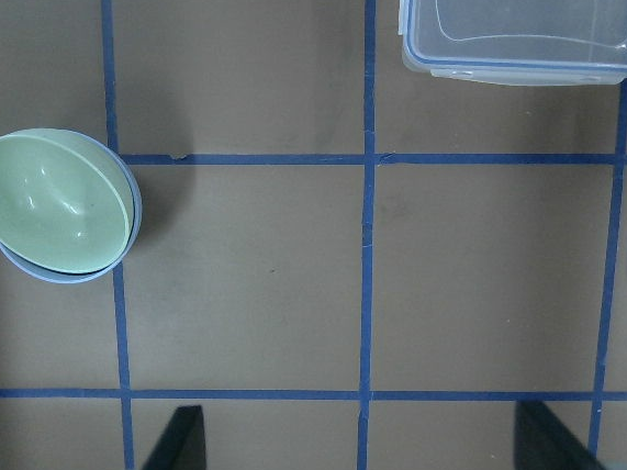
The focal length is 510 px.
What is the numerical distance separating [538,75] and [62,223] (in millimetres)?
435

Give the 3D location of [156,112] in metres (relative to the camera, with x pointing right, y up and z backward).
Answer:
(-0.147, 0.115, -0.478)

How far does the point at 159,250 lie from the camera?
0.499m

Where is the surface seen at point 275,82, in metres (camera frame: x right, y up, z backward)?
(-0.035, 0.140, -0.470)

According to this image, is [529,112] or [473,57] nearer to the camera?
[473,57]

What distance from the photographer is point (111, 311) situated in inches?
20.06

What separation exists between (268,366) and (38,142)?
0.950 feet

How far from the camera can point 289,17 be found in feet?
1.512

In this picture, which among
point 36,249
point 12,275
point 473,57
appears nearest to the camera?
point 473,57

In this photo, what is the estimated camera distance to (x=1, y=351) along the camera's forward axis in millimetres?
519

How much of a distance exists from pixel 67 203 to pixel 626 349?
556 millimetres

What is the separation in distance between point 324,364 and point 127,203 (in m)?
0.242

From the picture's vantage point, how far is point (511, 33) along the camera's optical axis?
15.31 inches

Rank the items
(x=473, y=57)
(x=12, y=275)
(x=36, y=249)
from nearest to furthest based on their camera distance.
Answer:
(x=473, y=57), (x=36, y=249), (x=12, y=275)

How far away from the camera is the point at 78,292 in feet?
1.669

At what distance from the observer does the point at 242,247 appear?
495 millimetres

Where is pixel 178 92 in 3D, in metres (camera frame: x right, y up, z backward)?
(-0.125, 0.132, -0.475)

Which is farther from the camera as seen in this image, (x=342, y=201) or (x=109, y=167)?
(x=342, y=201)

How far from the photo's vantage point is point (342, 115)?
18.62 inches

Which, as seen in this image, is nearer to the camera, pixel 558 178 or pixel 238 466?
pixel 558 178

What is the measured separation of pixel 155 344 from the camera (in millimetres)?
513

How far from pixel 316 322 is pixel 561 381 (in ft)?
0.821

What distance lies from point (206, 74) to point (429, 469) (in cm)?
44.9
